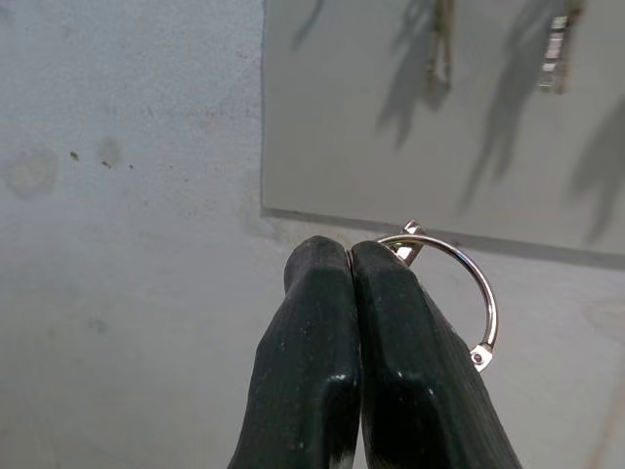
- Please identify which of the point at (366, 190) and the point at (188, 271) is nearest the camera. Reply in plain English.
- The point at (366, 190).
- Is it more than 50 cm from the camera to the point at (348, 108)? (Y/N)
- N
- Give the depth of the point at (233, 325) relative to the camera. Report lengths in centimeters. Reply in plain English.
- Around 36.6 cm.
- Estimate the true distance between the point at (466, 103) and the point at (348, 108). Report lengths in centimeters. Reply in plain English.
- Roughly 7.3 cm in a straight line.
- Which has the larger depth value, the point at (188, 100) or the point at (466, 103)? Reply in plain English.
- That's the point at (188, 100).
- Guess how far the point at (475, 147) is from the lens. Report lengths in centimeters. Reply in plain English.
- Approximately 24.2 cm.
